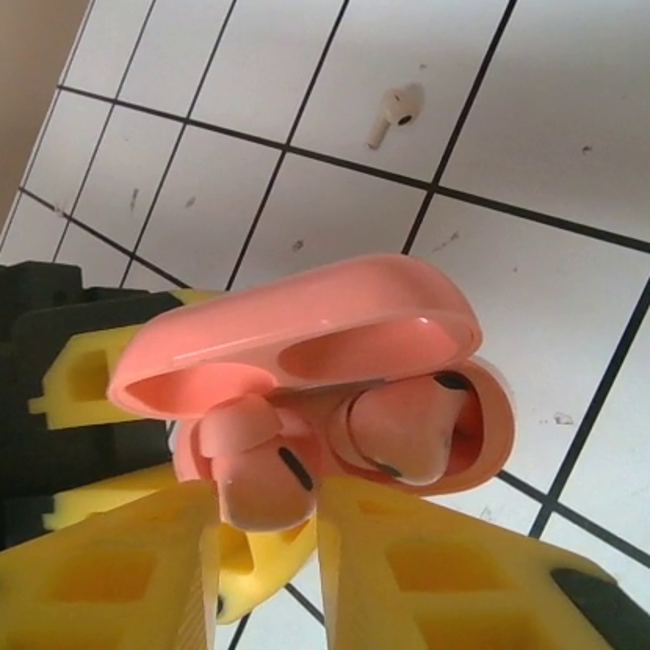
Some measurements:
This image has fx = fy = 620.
the tile at pixel 610,85 horizontal side vs hand ... Right
the pink earbud at pixel 390,429 depth along approach from the fingertips ... 0.019 m
gripper translation to the beige earbud at pixel 401,102 ... Right 0.069 m, up 0.016 m and forward 0.241 m
approach-axis distance from the fingertips to the tile at pixel 610,85 ... 0.185 m
the tile at pixel 610,85 height off gripper centerline, wrist view ... Up 0.033 m
